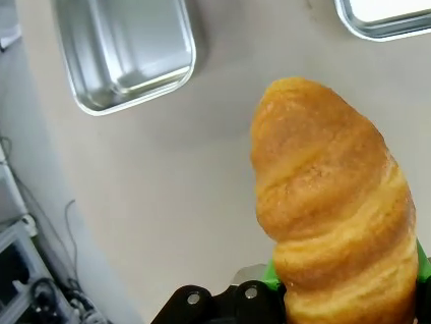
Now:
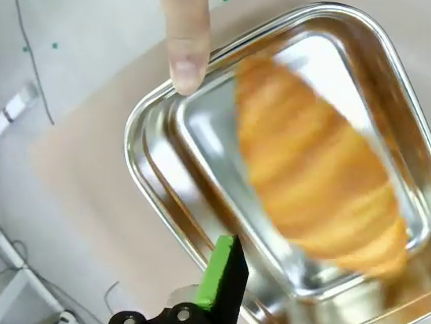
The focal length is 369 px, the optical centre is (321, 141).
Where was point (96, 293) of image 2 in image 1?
[58, 206]
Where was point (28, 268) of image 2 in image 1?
[8, 165]
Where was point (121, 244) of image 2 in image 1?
[37, 33]
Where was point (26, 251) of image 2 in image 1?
[11, 148]
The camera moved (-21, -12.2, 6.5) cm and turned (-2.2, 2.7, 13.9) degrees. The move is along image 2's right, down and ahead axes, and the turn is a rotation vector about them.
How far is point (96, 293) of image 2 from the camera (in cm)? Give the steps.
Same point in image 1: (58, 206)
Lens distortion: too large to triangulate
Depth by eye ≈ 125.3 cm
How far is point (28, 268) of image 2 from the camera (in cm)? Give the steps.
Same point in image 1: (8, 165)
Lens distortion: too large to triangulate
Depth by eye ≈ 117.8 cm
